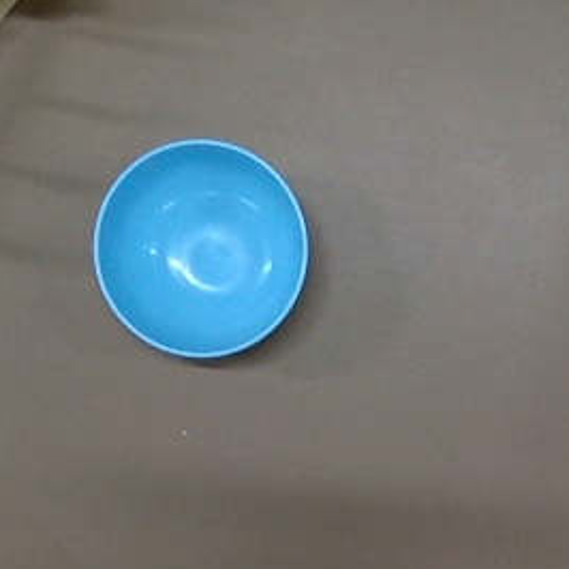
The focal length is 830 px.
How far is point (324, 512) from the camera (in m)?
0.582
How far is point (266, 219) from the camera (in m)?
0.545
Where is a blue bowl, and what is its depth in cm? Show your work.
Pixel: (202, 242)
Opposite edges: (201, 140), (201, 358)
Size in pixels = 358 - 140 = 218 px
Actual size ≈ 13.7 cm
Distance from the camera = focal length · actual size / size in pixels = 830 · 13.7 / 218 = 52.2 cm
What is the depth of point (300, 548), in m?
0.584
